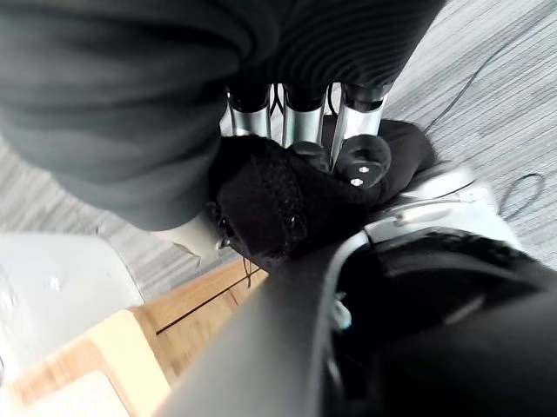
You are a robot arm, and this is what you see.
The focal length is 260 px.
At what distance from the camera does the surface at (493, 260) appear? Use mm. -> 76
How far away from the viewer does the surface at (499, 137) sit? Use mm. -> 615
What's the range from the camera to the black cloth at (261, 204)? Use mm. -> 81
Which lies at the greater depth: the surface at (67, 226) or the surface at (399, 216)? -> surface at (67, 226)
Which is further off, the surface at (269, 255) or the surface at (432, 107)? -> surface at (432, 107)
